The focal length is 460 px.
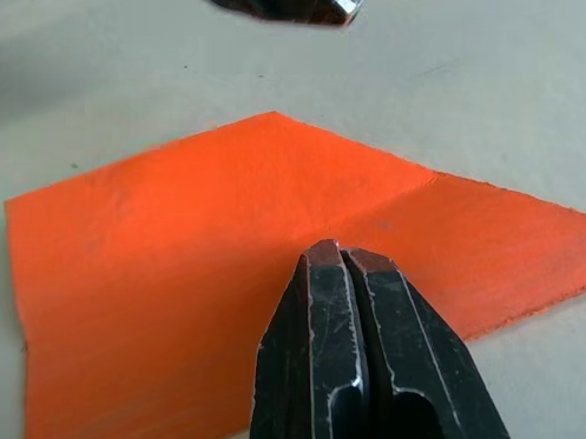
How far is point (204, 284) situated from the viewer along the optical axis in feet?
0.354

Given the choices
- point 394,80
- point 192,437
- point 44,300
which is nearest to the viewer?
point 192,437

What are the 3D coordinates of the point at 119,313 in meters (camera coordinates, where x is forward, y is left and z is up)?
(0.107, 0.039, -0.021)

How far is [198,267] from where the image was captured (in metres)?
0.110

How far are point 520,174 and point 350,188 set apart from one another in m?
0.044

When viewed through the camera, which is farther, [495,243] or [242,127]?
[242,127]

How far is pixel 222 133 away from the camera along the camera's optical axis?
136 mm

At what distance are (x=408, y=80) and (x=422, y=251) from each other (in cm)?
6.4

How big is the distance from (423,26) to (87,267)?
131mm

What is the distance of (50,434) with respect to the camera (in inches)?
3.59

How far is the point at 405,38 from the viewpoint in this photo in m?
0.155

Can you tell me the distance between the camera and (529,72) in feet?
0.453

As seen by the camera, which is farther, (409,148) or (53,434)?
(409,148)

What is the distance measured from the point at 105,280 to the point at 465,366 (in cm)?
8.2

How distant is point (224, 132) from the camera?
0.136 meters

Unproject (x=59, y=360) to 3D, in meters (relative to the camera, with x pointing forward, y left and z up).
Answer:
(0.100, 0.049, -0.030)

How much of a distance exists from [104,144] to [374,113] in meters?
0.085

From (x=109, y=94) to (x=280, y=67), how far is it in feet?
0.201

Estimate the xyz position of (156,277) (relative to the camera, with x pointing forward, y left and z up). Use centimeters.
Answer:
(11.1, 3.2, -1.4)

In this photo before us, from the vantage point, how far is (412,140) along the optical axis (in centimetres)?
12.8

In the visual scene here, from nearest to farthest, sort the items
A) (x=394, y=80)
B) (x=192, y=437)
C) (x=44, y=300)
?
(x=192, y=437) < (x=44, y=300) < (x=394, y=80)

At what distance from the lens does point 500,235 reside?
104 millimetres

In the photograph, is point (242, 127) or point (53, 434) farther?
point (242, 127)
